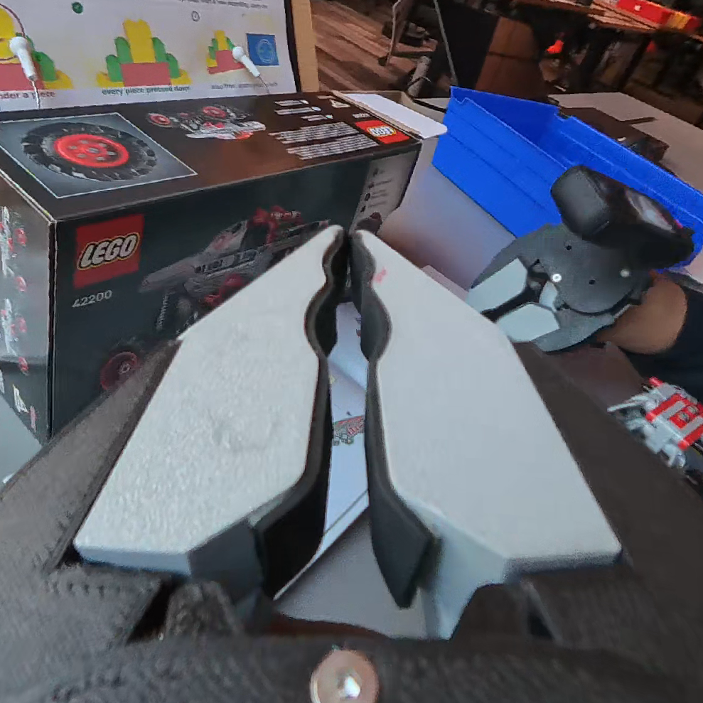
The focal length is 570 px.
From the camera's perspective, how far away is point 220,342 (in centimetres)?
9.6

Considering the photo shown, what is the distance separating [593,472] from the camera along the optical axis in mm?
76

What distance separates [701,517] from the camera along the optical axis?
7.1cm

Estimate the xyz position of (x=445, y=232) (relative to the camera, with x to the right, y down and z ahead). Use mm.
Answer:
(103, -137, 617)

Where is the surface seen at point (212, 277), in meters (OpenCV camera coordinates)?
(-0.073, -0.042, 0.299)

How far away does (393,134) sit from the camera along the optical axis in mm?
384

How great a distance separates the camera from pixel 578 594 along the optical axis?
0.211 feet

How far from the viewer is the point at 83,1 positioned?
31.9cm

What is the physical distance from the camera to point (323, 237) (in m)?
0.123

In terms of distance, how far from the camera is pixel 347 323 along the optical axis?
1.394ft

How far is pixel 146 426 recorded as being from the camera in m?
0.082

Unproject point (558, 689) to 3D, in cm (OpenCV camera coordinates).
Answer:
(1.8, 2.9, 5.3)
